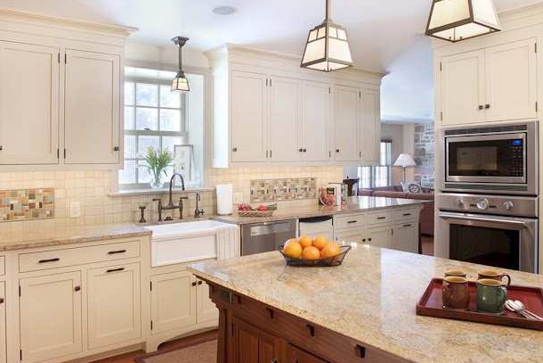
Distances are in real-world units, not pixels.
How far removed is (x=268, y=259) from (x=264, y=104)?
233cm

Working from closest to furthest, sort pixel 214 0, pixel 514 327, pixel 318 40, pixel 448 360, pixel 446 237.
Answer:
pixel 448 360 < pixel 514 327 < pixel 318 40 < pixel 214 0 < pixel 446 237

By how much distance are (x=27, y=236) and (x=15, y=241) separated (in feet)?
0.53

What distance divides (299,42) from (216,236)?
1.88 meters

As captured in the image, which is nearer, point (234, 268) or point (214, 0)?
point (234, 268)

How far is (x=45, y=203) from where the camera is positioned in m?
3.46

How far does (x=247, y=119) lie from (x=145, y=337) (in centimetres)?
208

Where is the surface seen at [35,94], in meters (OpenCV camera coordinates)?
(-1.66, -0.61, 3.19)

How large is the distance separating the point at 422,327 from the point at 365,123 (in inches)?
164

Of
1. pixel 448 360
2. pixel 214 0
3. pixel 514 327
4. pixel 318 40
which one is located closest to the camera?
pixel 448 360

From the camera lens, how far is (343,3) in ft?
10.1

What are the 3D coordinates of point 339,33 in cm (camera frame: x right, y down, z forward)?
(32, -70, 215)

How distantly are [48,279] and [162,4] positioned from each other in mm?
1970

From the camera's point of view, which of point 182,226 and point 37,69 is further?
point 182,226

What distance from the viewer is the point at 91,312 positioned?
3095 mm

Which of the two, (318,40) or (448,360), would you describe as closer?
(448,360)

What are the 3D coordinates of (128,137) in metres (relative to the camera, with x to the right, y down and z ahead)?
(-1.28, -0.39, 4.05)

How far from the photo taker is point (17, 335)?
2.85 metres

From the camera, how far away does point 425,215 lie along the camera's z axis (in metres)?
8.79

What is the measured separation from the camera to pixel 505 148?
3.30 metres

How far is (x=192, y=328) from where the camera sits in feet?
11.7

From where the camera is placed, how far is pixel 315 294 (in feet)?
5.65

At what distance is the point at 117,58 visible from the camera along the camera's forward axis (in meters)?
3.53
